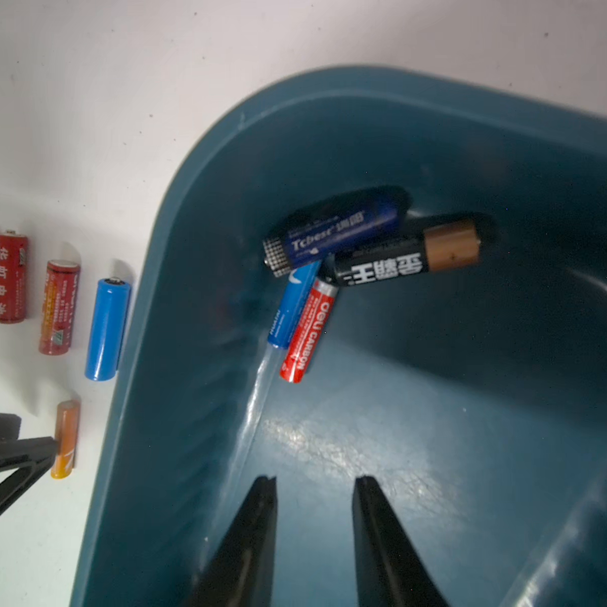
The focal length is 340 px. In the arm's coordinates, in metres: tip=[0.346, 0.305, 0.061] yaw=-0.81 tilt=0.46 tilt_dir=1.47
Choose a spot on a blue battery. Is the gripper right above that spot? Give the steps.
Blue battery: at (111, 287)
Spot straight below the gripper: (344, 417)
Gap right in the image: about -0.114 m
Gap up in the image: about 0.048 m
Image right, in the arm's axes = (cos(yaw), sin(yaw)) = (cos(-0.81), sin(-0.81)) = (0.689, -0.724)
Image up, in the arm's axes = (-sin(yaw), cos(yaw)) = (0.724, 0.689)
Move = gap right * image right + gap up * image up = -0.114 * (0.689, -0.724) + 0.048 * (0.724, 0.689) = (-0.044, 0.116) m
Goal = tip + move = (0.346, 0.305) + (-0.044, 0.116) = (0.302, 0.421) m
Length of the move = sqrt((-0.044)^2 + 0.116^2) = 0.124 m
Lined up (within 0.02 m)? 0.124 >= 0.02, so no
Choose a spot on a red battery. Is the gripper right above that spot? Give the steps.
Red battery: at (60, 270)
Spot straight below the gripper: (344, 417)
Gap right in the image: about -0.146 m
Gap up in the image: about 0.056 m
Image right, in the arm's axes = (cos(yaw), sin(yaw)) = (cos(-0.81), sin(-0.81)) = (0.689, -0.724)
Image up, in the arm's axes = (-sin(yaw), cos(yaw)) = (0.724, 0.689)
Move = gap right * image right + gap up * image up = -0.146 * (0.689, -0.724) + 0.056 * (0.724, 0.689) = (-0.060, 0.144) m
Goal = tip + move = (0.346, 0.305) + (-0.060, 0.144) = (0.286, 0.449) m
Length of the move = sqrt((-0.060)^2 + 0.144^2) = 0.156 m
Lined up (within 0.02 m)? 0.156 >= 0.02, so no
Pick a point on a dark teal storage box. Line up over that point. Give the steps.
Dark teal storage box: at (556, 393)
Spot straight below the gripper: (344, 417)
Gap right in the image: about 0.075 m
Gap up in the image: about 0.019 m
Image right, in the arm's axes = (cos(yaw), sin(yaw)) = (cos(-0.81), sin(-0.81)) = (0.689, -0.724)
Image up, in the arm's axes = (-sin(yaw), cos(yaw)) = (0.724, 0.689)
Move = gap right * image right + gap up * image up = 0.075 * (0.689, -0.724) + 0.019 * (0.724, 0.689) = (0.065, -0.041) m
Goal = tip + move = (0.346, 0.305) + (0.065, -0.041) = (0.411, 0.264) m
Length of the move = sqrt(0.065^2 + (-0.041)^2) = 0.077 m
Lined up before the move (within 0.02 m)? 0.077 >= 0.02, so no
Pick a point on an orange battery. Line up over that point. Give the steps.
Orange battery: at (67, 412)
Spot straight below the gripper: (344, 417)
Gap right in the image: about -0.155 m
Gap up in the image: about -0.018 m
Image right, in the arm's axes = (cos(yaw), sin(yaw)) = (cos(-0.81), sin(-0.81)) = (0.689, -0.724)
Image up, in the arm's axes = (-sin(yaw), cos(yaw)) = (0.724, 0.689)
Move = gap right * image right + gap up * image up = -0.155 * (0.689, -0.724) + (-0.018) * (0.724, 0.689) = (-0.120, 0.100) m
Goal = tip + move = (0.346, 0.305) + (-0.120, 0.100) = (0.226, 0.405) m
Length of the move = sqrt((-0.120)^2 + 0.100^2) = 0.156 m
Lined up before the move (within 0.02 m)? 0.156 >= 0.02, so no
